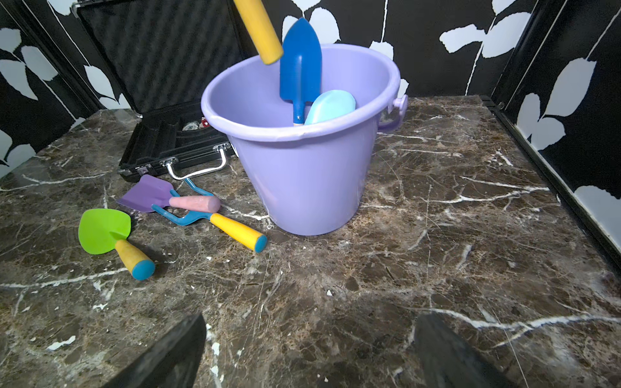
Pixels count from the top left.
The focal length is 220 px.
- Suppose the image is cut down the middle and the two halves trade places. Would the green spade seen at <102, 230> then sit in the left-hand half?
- no
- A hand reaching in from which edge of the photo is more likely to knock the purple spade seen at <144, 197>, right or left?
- left
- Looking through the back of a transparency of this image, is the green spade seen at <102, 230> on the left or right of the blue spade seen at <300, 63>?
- right
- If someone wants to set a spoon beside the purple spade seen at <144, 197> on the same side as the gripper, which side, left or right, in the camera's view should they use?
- right
